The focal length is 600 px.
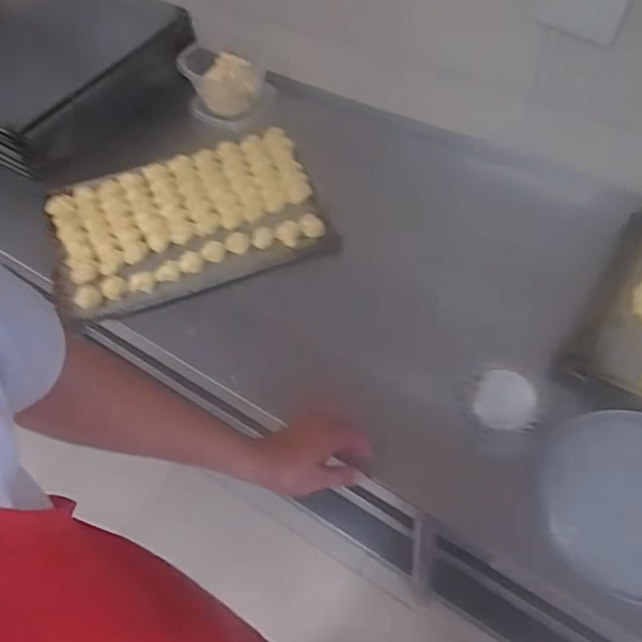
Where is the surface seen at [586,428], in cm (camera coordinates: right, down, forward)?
(32.6, 13.2, 70.9)

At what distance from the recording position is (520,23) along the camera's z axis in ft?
3.06

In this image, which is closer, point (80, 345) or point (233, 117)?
point (80, 345)

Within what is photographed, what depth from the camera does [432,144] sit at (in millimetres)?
1140

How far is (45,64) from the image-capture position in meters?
1.65

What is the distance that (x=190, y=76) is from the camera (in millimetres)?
1188

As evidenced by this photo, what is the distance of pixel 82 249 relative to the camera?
1007 millimetres

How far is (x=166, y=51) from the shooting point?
3.893 feet

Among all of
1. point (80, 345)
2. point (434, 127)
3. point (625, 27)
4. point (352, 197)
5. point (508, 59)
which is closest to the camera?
point (80, 345)

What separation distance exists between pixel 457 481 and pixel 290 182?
1.914 ft

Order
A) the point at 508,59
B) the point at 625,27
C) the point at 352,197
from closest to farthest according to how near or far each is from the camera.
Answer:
1. the point at 625,27
2. the point at 508,59
3. the point at 352,197

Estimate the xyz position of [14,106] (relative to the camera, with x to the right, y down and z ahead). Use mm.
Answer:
(-827, -577, 1690)

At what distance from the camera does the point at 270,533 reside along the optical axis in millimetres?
1457

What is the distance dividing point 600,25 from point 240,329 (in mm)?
657

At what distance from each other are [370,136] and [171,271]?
503mm

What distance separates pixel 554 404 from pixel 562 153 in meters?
0.49

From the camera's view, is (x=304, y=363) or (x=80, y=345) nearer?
(x=80, y=345)

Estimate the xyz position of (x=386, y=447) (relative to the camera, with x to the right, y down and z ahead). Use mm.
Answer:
(89, 169, 784)

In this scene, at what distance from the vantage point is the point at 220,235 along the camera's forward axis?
0.99 meters

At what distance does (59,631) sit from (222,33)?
48.36 inches

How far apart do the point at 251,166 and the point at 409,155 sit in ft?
1.02

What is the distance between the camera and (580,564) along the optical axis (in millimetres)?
626

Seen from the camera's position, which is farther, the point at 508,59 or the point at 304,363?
the point at 508,59
